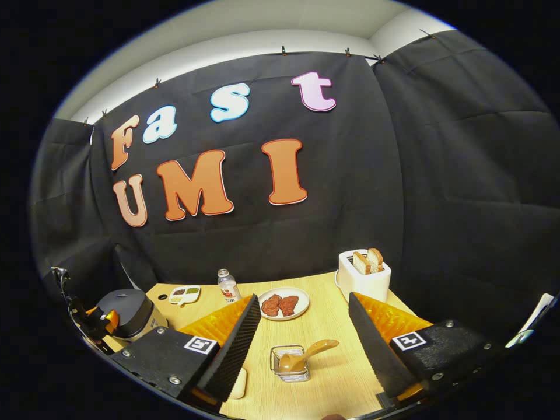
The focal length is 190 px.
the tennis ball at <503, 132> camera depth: no tennis ball in this image
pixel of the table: <328, 315>
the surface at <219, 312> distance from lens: 11 centimetres
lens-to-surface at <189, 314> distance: 58 centimetres
